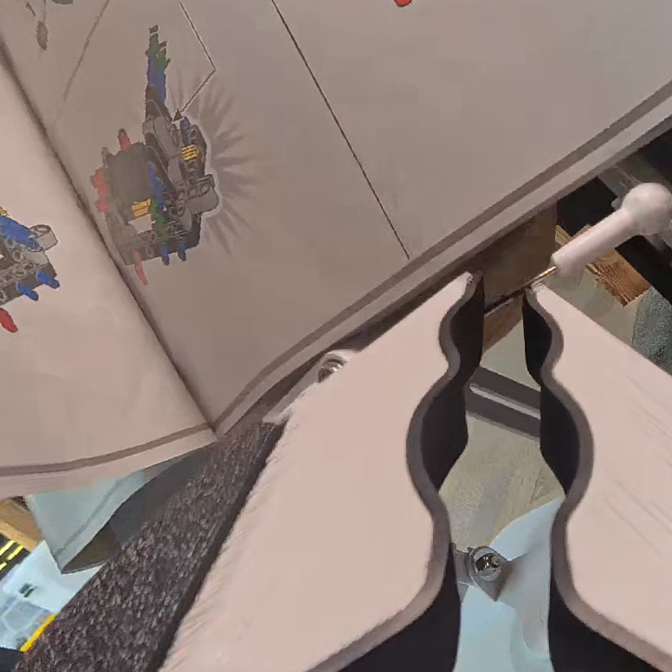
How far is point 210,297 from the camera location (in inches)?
8.88

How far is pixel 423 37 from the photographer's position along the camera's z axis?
150mm

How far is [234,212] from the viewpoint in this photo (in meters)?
0.207

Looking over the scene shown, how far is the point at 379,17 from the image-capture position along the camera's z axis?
0.157 m

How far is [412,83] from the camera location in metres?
0.154

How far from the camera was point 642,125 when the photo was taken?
119 mm
